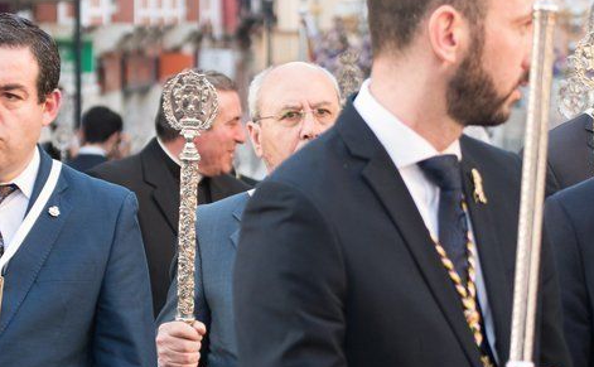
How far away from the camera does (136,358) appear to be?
7.53 meters

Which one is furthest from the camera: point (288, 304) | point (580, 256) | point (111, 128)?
point (111, 128)

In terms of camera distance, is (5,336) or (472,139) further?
(5,336)

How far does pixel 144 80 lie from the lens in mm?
65956

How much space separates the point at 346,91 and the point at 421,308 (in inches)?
373

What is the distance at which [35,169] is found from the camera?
7.73m

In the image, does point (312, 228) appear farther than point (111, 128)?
No

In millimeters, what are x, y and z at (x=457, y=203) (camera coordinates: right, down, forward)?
(279, 35, 5422)

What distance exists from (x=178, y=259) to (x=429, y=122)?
136 inches

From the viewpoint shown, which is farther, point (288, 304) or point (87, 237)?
point (87, 237)

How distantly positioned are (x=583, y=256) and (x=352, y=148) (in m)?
1.79

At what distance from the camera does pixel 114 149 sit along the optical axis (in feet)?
68.3

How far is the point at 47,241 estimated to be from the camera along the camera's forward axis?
754cm

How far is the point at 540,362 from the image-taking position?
5.66 metres

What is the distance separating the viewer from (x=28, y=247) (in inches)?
295

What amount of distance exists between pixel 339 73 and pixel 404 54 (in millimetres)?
9233

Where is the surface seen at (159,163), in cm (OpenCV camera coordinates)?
(-50, -7, 1135)

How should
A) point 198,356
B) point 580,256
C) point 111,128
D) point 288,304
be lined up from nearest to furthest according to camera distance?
point 288,304, point 580,256, point 198,356, point 111,128

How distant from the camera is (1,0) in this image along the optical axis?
45.9 metres

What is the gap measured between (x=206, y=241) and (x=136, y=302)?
1130mm

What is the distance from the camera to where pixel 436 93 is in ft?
17.2

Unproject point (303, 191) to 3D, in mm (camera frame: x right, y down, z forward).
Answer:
(11, 13, 5170)

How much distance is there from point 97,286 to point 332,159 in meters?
2.37
